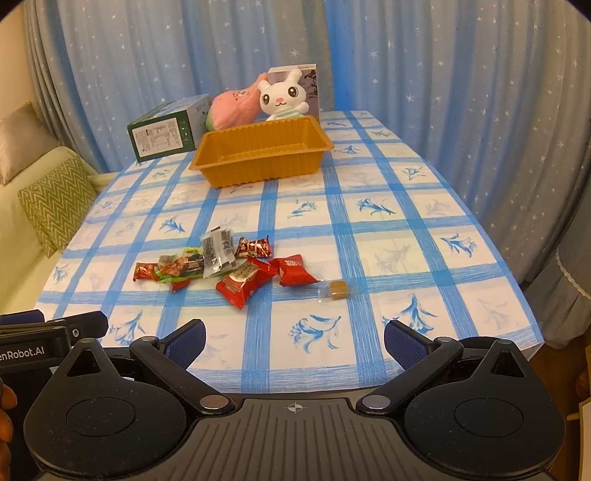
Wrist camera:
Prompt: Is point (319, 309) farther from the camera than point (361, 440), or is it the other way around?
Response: point (319, 309)

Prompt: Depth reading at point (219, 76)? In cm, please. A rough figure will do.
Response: ~87 cm

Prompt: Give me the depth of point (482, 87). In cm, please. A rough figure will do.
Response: ~68 cm

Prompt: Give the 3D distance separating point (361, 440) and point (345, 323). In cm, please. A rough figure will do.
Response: ~26 cm

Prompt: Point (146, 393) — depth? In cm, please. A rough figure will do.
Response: ~5 cm

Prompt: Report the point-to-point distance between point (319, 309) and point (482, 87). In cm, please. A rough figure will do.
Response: ~99 cm

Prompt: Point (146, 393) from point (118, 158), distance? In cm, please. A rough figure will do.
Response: ~163 cm

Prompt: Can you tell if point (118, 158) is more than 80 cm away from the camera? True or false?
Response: true

